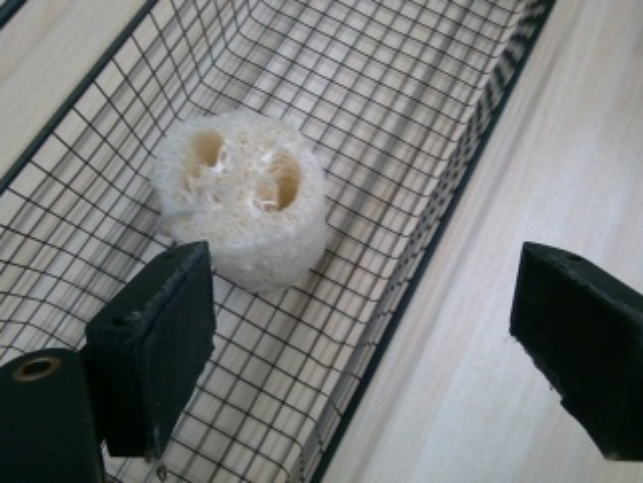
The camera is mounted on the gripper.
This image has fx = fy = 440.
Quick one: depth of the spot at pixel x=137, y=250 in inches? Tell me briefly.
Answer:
Roughly 9.0 inches from the viewpoint.
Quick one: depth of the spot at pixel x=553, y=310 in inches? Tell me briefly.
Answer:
Roughly 3.3 inches from the viewpoint.
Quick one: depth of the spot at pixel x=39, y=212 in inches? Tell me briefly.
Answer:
Roughly 9.1 inches from the viewpoint.
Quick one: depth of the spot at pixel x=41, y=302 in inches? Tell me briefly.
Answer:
Roughly 8.6 inches from the viewpoint.
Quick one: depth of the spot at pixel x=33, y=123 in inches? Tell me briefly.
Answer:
Roughly 9.6 inches from the viewpoint.
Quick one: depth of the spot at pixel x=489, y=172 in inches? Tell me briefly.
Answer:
Roughly 9.9 inches from the viewpoint.
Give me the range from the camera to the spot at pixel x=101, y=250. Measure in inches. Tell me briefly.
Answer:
About 9.0 inches.
